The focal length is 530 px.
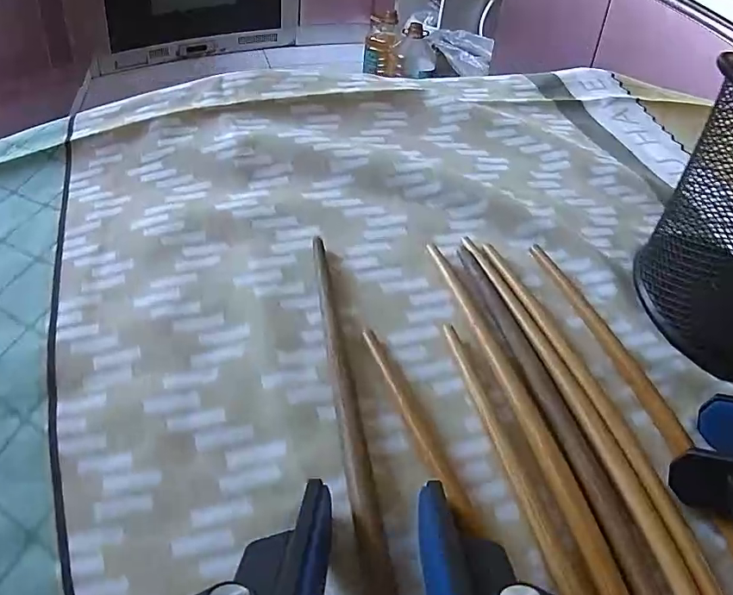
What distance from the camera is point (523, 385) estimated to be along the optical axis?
0.497 ft

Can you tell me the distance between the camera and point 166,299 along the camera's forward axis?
167 mm

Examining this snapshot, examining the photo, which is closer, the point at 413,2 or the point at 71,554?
the point at 71,554

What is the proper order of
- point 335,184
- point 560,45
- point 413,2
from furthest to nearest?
point 413,2 → point 560,45 → point 335,184

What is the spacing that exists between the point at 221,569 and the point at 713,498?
0.437 ft

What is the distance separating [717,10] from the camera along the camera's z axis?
62.7 centimetres

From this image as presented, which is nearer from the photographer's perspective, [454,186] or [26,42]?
[454,186]

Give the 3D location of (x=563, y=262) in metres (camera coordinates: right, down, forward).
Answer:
(0.076, -0.015, 0.196)

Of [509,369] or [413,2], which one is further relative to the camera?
[413,2]

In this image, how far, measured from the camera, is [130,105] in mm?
244

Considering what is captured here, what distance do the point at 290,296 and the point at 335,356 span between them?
29 mm

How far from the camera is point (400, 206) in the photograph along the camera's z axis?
21.1 centimetres

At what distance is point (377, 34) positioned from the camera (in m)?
1.750

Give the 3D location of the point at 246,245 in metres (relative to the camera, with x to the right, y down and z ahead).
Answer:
(-0.043, -0.019, 0.187)

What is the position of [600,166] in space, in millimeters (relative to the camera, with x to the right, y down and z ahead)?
(119, -70, 248)

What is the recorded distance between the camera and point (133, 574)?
0.348 feet

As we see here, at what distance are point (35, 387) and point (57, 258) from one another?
2.33 inches

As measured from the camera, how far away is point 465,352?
0.526ft

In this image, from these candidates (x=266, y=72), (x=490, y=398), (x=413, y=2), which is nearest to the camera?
(x=490, y=398)

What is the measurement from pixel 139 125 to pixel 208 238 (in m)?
0.094

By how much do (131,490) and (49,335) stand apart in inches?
2.57

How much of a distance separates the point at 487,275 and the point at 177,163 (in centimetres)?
14.0

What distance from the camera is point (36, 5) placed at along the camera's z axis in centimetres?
120.5
